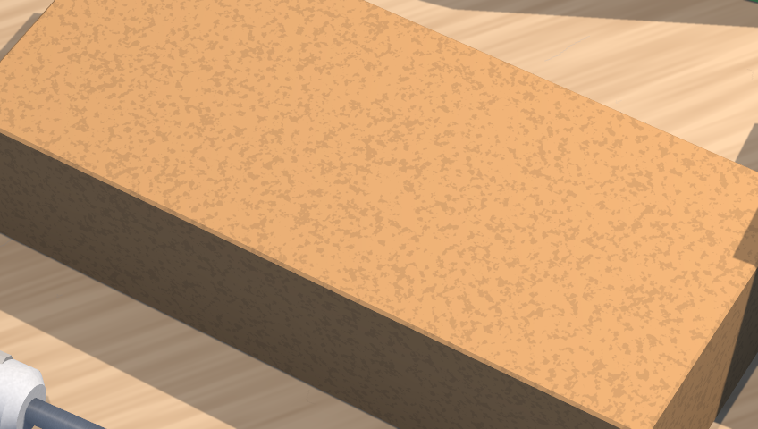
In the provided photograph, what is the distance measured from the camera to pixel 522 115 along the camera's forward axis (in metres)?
0.77

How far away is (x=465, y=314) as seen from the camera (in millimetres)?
730

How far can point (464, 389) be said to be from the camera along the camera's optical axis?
2.412 ft

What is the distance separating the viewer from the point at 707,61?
0.84m

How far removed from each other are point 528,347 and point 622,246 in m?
0.04

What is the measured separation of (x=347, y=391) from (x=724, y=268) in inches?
4.15

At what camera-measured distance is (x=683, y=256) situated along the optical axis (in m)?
0.74

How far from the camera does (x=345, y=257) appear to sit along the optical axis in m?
0.74

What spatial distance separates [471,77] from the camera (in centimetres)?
77.7

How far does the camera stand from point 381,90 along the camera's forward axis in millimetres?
775

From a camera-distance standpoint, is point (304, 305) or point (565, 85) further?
point (565, 85)

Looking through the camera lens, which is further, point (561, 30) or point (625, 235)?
point (561, 30)

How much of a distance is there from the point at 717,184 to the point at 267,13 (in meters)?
0.13

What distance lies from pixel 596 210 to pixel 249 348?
0.10m

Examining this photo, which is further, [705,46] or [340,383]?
[705,46]

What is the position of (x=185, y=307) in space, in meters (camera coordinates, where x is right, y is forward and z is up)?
(-0.052, 0.784, -0.025)

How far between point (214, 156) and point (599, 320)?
0.11 meters

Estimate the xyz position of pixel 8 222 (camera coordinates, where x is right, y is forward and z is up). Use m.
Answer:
(-0.102, 0.804, -0.002)

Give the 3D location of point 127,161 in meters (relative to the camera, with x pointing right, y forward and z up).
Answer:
(-0.065, 0.762, 0.014)

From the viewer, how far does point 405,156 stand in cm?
76.1

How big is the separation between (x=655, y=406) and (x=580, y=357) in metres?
0.02
